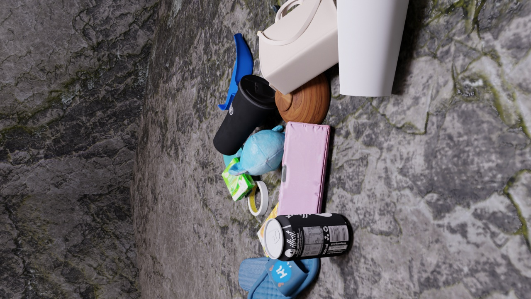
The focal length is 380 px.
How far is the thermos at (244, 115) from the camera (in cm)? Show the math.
Edge pixels: (264, 78), (229, 155)
Actual size across the view ≈ 21.0 cm
Size in pixels = √((264 - 229)² + (155 - 78)²) = 85 px
Depth = focal length · actual size / size in pixels = 380 · 21.0 / 85 = 93.9 cm
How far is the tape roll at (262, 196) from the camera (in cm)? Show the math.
Edge pixels: (258, 180), (258, 216)
Actual size across the view ≈ 9.7 cm
Size in pixels = 216 - 180 = 36 px
Depth = focal length · actual size / size in pixels = 380 · 9.7 / 36 = 102.4 cm
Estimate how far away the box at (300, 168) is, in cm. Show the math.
Edge pixels: (308, 123), (299, 214)
Actual size across the view ≈ 18.6 cm
Size in pixels = √((308 - 299)² + (214 - 123)²) = 91 px
Depth = focal length · actual size / size in pixels = 380 · 18.6 / 91 = 77.7 cm
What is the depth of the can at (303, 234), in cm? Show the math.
Edge pixels: (263, 238), (353, 233)
Actual size across the view ≈ 16.4 cm
Size in pixels = √((353 - 263)² + (238 - 233)²) = 90 px
Depth = focal length · actual size / size in pixels = 380 · 16.4 / 90 = 69.2 cm
